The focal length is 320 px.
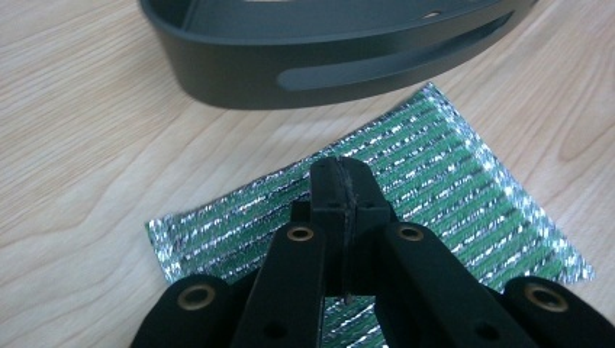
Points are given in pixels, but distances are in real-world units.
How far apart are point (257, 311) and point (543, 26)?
21.4 cm

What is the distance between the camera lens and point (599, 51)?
0.170 m

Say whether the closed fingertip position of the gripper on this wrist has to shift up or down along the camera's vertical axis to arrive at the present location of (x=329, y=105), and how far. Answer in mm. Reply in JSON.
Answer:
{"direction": "up", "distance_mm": 40}

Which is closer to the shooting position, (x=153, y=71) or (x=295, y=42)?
(x=295, y=42)

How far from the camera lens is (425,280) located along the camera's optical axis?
59 millimetres

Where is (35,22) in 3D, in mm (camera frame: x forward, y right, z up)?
(157, -136, 76)

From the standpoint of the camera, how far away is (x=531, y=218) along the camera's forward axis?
0.132m

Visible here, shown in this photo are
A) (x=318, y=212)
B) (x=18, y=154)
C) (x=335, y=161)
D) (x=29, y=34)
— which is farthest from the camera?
(x=29, y=34)

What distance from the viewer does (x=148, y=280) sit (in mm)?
116

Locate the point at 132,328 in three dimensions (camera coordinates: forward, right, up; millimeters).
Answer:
(110, -62, -54)

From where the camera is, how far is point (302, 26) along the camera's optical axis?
16.4 cm

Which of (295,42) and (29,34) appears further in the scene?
(29,34)

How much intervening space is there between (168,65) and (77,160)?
0.193ft

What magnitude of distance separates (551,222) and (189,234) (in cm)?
14.9

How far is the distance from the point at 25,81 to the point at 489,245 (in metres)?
0.217

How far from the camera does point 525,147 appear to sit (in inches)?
5.72

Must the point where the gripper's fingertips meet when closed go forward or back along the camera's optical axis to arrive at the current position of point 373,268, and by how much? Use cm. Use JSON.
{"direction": "back", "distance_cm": 3.2}

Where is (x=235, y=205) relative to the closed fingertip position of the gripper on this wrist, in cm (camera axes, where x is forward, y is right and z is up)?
(1.4, -3.9, -0.5)

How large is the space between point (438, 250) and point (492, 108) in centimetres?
11.5

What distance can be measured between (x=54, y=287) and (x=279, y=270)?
103mm

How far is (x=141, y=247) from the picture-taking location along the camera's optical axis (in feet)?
0.394

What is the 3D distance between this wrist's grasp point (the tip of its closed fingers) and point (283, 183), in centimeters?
2.7

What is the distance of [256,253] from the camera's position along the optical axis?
0.356ft

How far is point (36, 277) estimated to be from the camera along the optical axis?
4.49 inches

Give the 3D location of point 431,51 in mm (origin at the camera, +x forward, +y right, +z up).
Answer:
(150, 59, 59)

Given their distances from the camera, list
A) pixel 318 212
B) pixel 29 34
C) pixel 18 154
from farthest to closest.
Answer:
pixel 29 34 → pixel 18 154 → pixel 318 212

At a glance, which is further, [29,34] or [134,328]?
[29,34]
